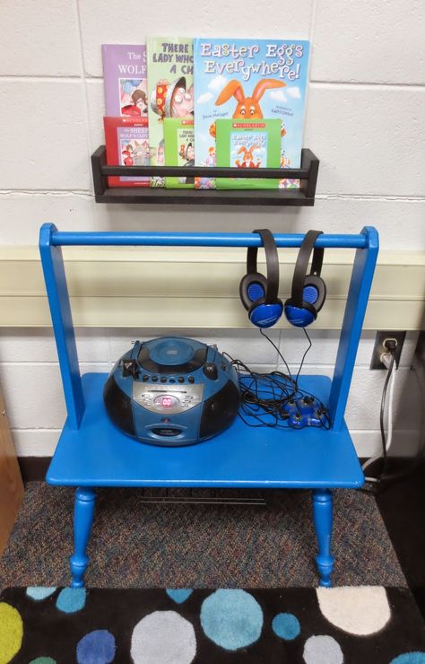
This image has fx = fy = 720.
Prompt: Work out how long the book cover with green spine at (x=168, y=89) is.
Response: 9.4 inches

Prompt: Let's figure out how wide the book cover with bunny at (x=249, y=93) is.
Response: 7.4 inches

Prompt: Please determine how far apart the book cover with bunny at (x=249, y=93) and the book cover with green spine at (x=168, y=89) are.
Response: 5.1 inches

